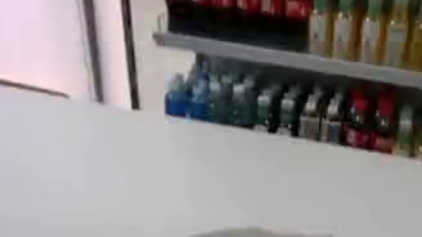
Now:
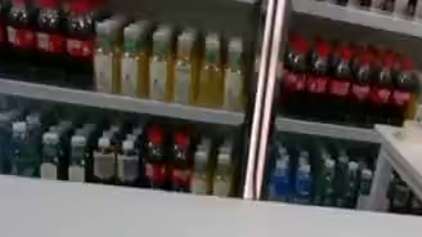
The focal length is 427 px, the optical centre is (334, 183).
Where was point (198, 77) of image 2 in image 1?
[412, 38]
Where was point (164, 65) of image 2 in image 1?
[376, 24]
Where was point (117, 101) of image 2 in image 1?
[326, 63]
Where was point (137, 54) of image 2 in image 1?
[350, 14]
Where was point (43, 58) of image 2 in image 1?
[264, 21]
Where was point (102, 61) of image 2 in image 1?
[317, 22]
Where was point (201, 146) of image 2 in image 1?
[405, 114]
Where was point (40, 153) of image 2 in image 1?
[254, 115]
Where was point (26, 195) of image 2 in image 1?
[298, 158]
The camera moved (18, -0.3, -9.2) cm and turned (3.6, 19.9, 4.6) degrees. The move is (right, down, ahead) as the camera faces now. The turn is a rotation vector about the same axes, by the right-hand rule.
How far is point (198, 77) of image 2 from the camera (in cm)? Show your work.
In image 1: (412, 38)
Lens distortion: small
With the camera's turn undone = (412, 38) rotated by (-3.6, -19.9, -4.6) degrees = (252, 68)
Disparity in x = 252 - 198 = 54 px
Pixels from centre = 252 - 334 = -82 px
Depth = (focal length × move right - pixels from centre × move ahead) / disparity = (427 × 18 - (-82) × (-9.2)) / 54 = (7686 - 754.4) / 54 = 6931.6 / 54 = 128.4 cm
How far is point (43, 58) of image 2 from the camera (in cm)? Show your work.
In image 1: (264, 21)
Lens distortion: too large to triangulate
Estimated depth ≈ 118.2 cm
